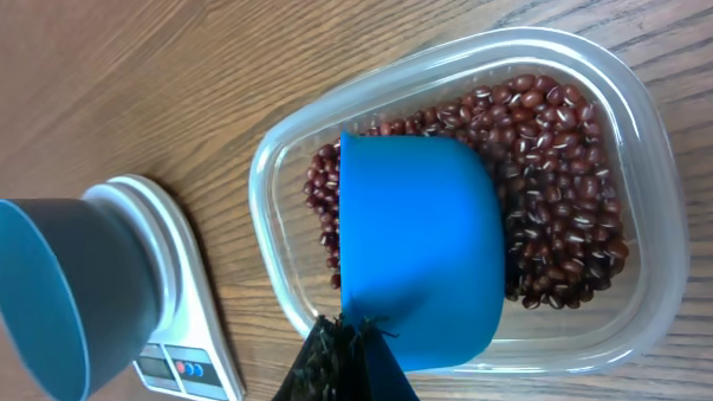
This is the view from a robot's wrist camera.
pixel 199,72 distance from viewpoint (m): 0.292
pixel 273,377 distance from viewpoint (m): 0.319
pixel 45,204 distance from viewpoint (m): 0.274
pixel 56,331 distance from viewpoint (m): 0.352
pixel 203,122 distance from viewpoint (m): 0.301
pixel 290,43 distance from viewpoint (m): 0.244
